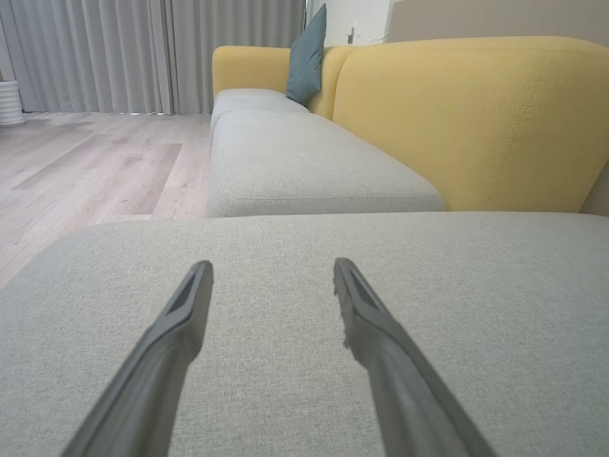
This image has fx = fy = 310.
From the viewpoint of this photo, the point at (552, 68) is 634 millimetres away.
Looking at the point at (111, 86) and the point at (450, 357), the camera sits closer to the point at (450, 357).
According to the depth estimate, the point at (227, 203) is 661 millimetres from the camera.
